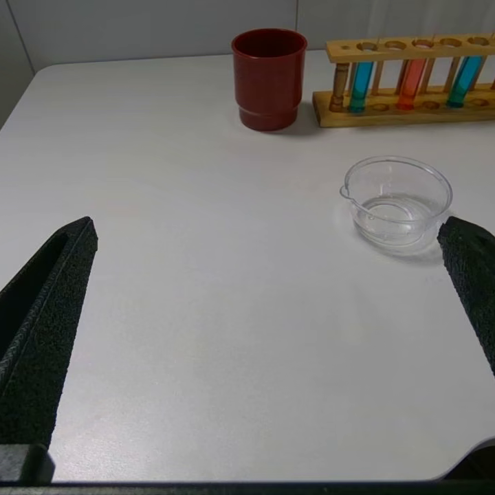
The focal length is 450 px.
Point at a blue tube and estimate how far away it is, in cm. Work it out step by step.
Location: (472, 62)
Edge pixels: (453, 106), (474, 56)
Size in the image = √((474 - 453)² + (106 - 56)²) = 54 px
Real size ≈ 5.8 cm
Distance = focal length × real size / size in the image = 450 × 5.8 / 54 = 48.3 cm
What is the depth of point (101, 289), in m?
0.360
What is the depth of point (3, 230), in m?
0.417
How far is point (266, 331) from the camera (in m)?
0.324
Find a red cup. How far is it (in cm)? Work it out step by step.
Location: (273, 100)
Edge pixels: (269, 28), (269, 130)
Size in the image = 130 - 28 = 102 px
Real size ≈ 11.6 cm
Distance = focal length × real size / size in the image = 450 × 11.6 / 102 = 51.2 cm
